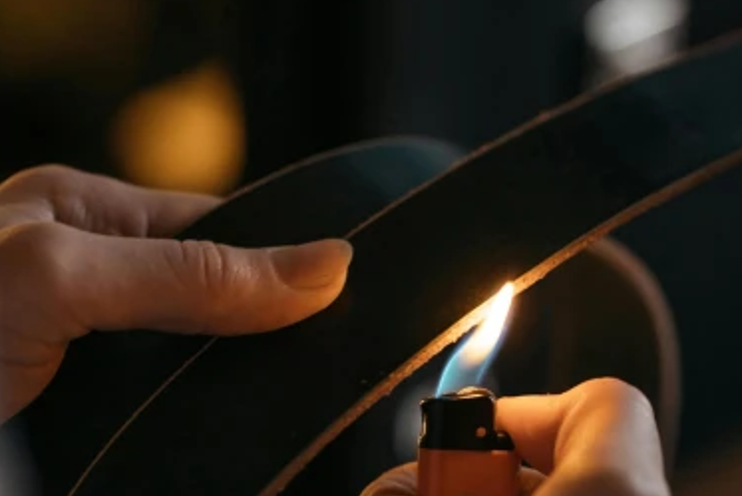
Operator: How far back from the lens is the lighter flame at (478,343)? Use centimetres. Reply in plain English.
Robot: Estimated at 54.0 cm.
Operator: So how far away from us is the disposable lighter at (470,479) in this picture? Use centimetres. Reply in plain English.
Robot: It's 51.8 cm away.
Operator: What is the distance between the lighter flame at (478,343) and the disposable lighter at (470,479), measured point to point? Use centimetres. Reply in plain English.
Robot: approx 4.0 cm
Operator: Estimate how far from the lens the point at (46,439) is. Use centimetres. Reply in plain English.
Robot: It's about 57.6 cm away.
